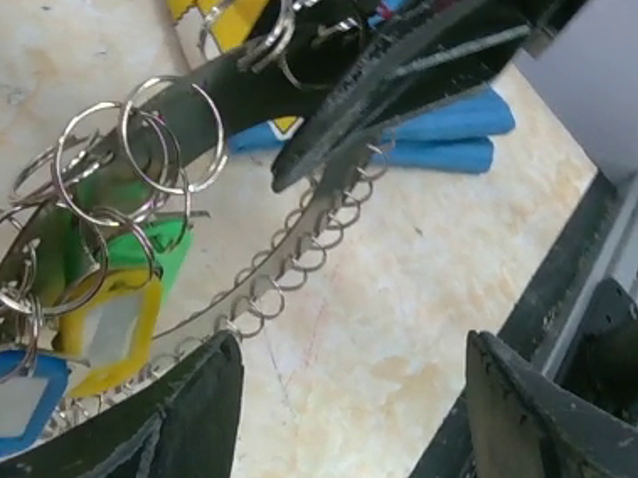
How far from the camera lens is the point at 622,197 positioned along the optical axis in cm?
64.7

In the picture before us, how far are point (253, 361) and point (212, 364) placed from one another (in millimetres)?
195

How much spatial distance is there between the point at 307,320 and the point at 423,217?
134mm

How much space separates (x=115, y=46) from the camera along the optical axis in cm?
36.1

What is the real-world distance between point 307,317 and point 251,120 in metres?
0.208

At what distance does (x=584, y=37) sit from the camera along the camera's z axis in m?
0.659

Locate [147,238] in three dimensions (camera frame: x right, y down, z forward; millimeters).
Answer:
(-34, 0, 132)

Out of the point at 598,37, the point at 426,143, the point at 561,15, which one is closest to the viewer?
the point at 561,15

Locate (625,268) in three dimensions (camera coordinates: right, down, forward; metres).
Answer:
(0.270, 0.026, 0.564)

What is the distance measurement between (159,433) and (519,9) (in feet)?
0.439

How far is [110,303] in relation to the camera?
14.2cm

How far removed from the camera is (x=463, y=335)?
0.408 meters

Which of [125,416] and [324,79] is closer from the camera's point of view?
[125,416]

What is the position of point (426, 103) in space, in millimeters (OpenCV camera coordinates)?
(28, -35, 173)

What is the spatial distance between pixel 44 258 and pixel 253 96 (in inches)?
2.16

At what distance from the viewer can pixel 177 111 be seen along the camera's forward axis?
133mm

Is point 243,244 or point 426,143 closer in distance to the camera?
point 243,244

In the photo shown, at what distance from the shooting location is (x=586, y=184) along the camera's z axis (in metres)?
0.601

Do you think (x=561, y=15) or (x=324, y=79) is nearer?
(x=324, y=79)

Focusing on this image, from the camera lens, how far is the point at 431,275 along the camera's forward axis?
0.418m

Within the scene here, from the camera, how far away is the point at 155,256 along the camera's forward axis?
0.138 metres

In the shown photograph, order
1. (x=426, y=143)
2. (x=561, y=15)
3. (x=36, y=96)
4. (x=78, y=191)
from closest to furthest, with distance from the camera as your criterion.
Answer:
(x=78, y=191) → (x=561, y=15) → (x=36, y=96) → (x=426, y=143)

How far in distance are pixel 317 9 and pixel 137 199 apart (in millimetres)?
57
